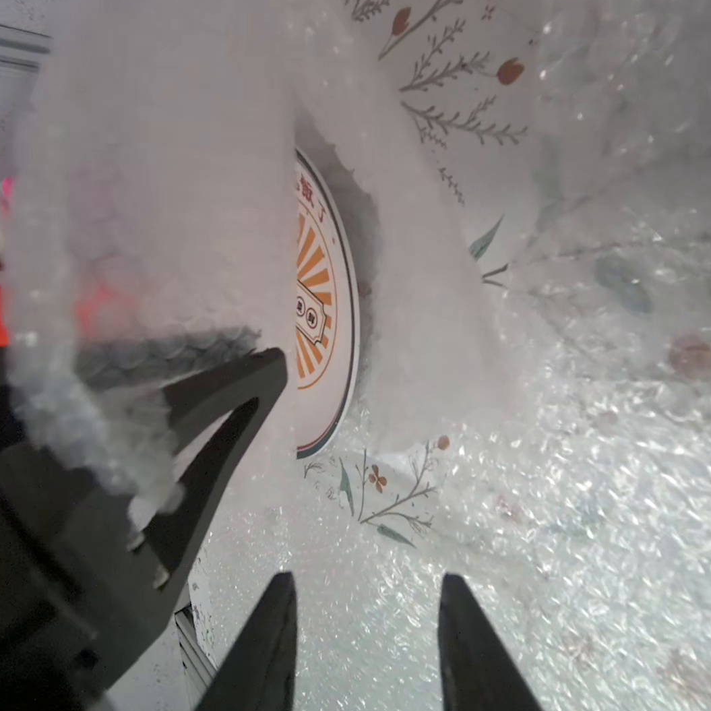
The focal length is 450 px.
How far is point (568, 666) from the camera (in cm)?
17.2
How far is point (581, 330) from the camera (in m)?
0.15
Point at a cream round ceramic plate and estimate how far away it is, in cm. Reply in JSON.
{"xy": [325, 267], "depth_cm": 25.1}
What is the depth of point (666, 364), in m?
0.13
